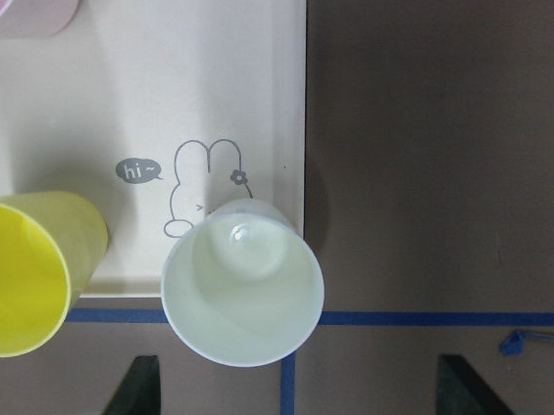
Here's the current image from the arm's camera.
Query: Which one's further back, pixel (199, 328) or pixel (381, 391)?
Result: Pixel (381, 391)
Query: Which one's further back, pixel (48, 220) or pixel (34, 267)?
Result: Pixel (34, 267)
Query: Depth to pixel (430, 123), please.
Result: 11.1 inches
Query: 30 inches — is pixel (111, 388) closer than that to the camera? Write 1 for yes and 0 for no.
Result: 1
